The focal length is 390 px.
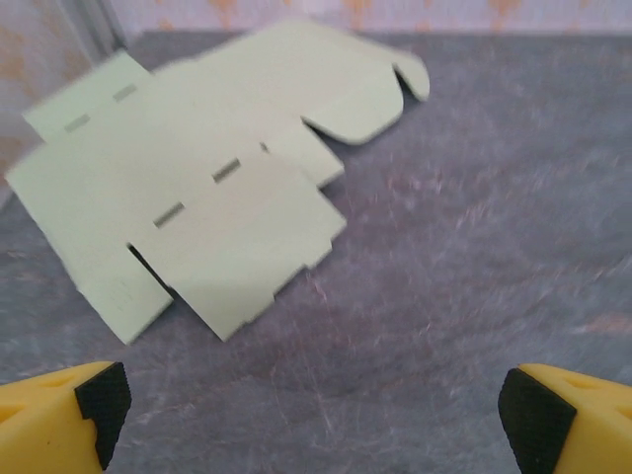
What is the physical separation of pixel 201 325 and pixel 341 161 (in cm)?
14.9

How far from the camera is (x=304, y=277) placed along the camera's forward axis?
0.226 meters

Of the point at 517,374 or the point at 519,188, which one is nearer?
the point at 517,374

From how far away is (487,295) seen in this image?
212 millimetres

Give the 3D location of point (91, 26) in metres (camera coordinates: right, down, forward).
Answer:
(-0.239, -0.230, 0.419)

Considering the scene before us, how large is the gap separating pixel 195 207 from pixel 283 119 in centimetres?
9.2

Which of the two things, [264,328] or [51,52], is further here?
[51,52]

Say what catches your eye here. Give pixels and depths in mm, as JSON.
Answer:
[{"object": "paper box", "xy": [247, 227], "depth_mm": 219}]

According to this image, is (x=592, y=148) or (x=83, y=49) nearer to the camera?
(x=592, y=148)

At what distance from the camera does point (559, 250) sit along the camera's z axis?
0.227 meters

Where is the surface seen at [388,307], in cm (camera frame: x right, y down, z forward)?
(4.2, 3.8, 21.1)

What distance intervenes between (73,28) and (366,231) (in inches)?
15.80

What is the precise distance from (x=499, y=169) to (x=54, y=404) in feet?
0.909

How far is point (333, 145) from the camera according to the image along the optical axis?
29.2cm

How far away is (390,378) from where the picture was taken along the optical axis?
0.189m

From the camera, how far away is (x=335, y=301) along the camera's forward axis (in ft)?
0.706

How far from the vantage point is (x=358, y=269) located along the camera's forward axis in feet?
0.745

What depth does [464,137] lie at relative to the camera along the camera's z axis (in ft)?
0.952
